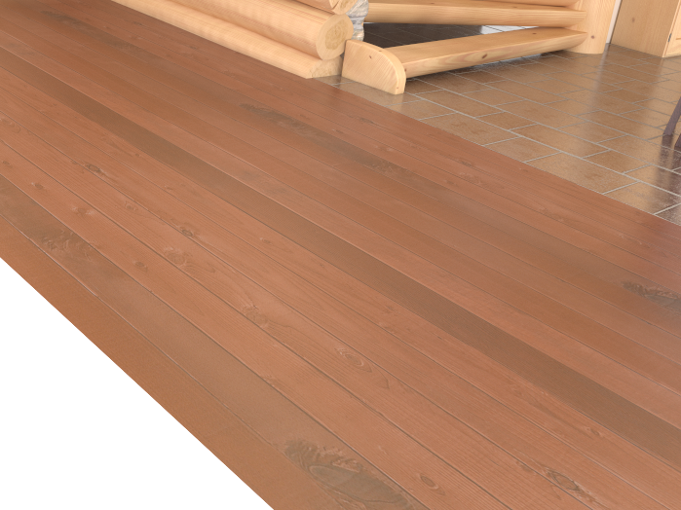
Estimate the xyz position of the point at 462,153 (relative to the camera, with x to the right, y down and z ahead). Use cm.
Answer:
(71, -60, 511)

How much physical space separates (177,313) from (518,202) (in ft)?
7.01

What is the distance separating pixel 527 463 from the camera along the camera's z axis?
260cm

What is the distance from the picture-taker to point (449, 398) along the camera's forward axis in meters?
2.84

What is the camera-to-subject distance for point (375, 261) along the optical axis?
366 centimetres

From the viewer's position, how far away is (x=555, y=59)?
309 inches

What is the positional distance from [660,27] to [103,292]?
715 cm

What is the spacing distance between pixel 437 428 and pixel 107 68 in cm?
398

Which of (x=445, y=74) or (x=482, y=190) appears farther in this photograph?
(x=445, y=74)

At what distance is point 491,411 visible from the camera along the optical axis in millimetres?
2807

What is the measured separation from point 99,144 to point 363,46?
2.40 m

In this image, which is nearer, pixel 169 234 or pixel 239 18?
pixel 169 234

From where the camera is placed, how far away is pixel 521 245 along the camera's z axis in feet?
13.2

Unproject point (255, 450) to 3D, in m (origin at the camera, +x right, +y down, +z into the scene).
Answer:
(-0.24, 0.55, 2.46)

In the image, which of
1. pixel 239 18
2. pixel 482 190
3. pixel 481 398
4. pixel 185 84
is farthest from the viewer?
pixel 239 18

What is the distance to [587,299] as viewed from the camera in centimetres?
362

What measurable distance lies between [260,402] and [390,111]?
11.1ft

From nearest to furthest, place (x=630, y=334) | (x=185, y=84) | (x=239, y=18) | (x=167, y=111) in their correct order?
1. (x=630, y=334)
2. (x=167, y=111)
3. (x=185, y=84)
4. (x=239, y=18)

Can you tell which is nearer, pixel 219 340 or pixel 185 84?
pixel 219 340

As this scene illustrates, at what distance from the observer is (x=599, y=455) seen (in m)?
2.68

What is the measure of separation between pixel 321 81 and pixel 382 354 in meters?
3.52

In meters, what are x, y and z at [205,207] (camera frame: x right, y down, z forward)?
(-0.62, -0.22, 3.90)

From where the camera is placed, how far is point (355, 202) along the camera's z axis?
4.20m
